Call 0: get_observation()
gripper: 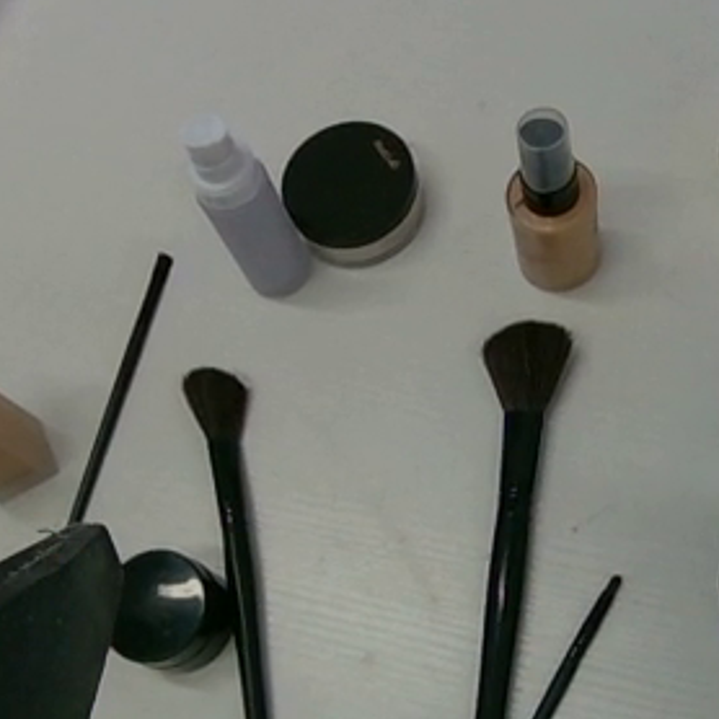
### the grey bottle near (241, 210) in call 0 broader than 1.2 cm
yes

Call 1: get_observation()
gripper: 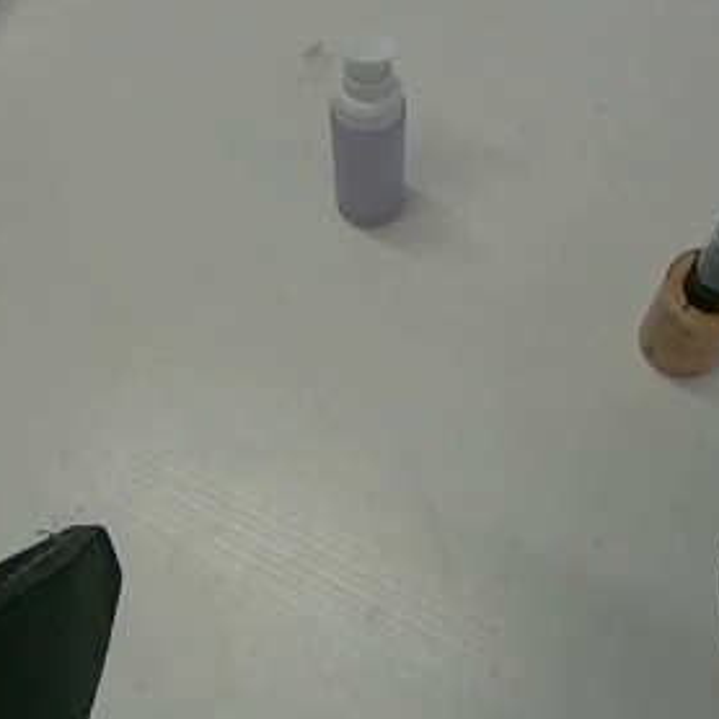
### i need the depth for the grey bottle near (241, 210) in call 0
roughly 40.7 cm

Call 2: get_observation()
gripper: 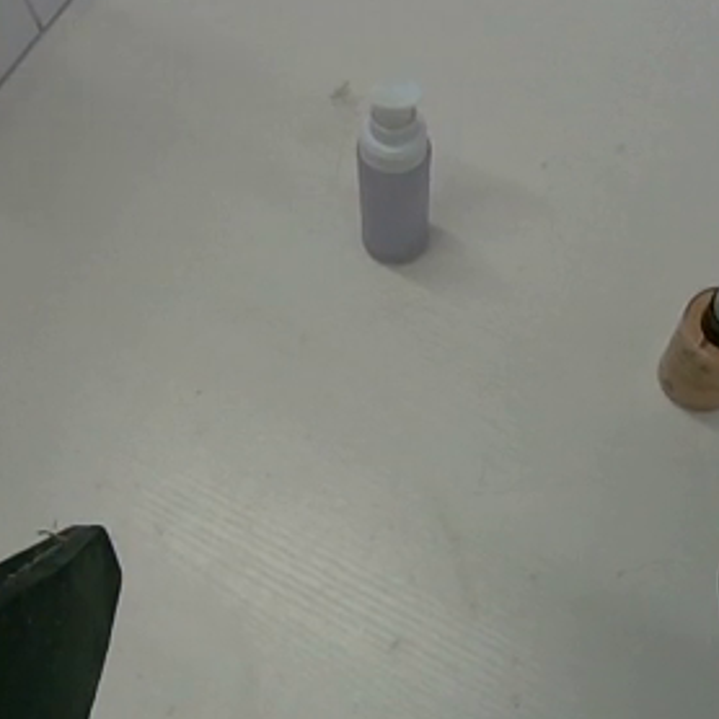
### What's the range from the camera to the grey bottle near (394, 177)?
roughly 41.1 cm

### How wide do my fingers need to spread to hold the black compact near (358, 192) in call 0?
roughly 6.0 cm

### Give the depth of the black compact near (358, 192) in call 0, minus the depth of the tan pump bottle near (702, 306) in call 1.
5.9 cm

